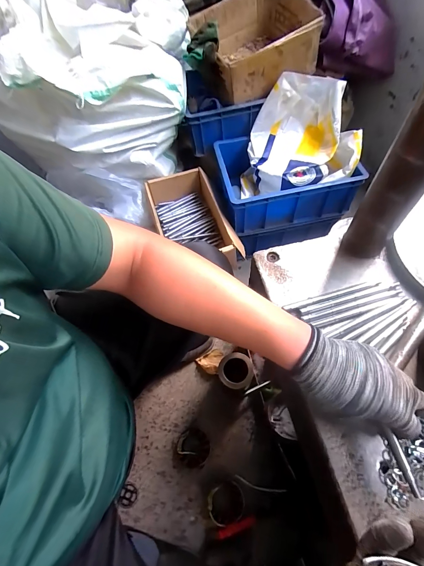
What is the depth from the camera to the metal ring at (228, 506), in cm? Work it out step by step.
Edges: (224, 480), (224, 527)
Actual size across the view ~ 10.8 cm
Size in pixels = 527 - 480 = 47 px
Focal length ~ 280 px
Distance = focal length * actual size / size in pixels = 280 * 10.8 / 47 = 64.3 cm
